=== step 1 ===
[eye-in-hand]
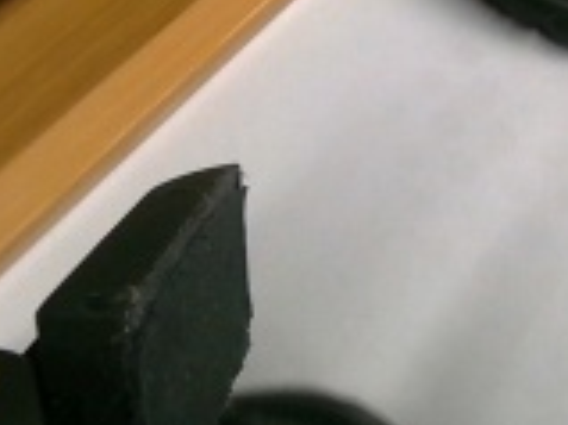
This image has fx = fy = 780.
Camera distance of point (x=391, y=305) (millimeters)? 222
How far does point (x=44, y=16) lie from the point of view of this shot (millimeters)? 275
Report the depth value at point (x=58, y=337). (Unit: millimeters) 73
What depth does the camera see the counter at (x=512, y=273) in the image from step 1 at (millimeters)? 223
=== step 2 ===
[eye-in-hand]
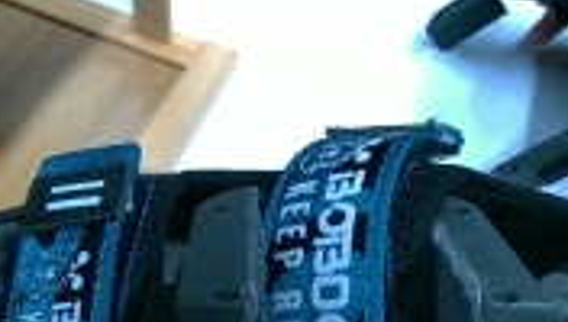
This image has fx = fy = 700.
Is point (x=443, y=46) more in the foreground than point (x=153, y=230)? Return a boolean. False
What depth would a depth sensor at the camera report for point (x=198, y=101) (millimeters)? 337
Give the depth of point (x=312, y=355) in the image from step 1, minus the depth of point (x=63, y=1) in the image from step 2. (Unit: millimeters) -152
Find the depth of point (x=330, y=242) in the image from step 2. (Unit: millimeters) 89
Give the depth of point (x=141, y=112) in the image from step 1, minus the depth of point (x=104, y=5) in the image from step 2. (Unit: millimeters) -123
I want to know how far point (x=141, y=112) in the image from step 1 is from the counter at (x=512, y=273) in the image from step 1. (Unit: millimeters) 123
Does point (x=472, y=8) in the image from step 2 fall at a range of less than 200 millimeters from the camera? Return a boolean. False
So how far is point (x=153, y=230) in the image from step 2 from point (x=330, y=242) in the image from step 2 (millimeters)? 32
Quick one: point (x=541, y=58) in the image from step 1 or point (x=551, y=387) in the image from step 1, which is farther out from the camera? point (x=541, y=58) in the image from step 1
